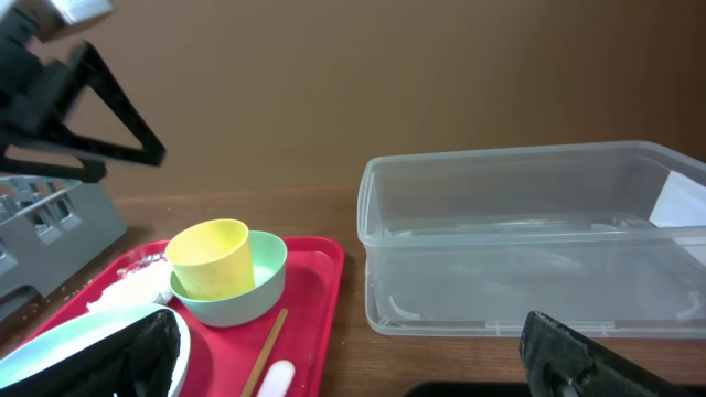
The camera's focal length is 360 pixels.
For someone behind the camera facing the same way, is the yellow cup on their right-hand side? No
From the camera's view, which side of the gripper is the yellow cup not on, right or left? Right
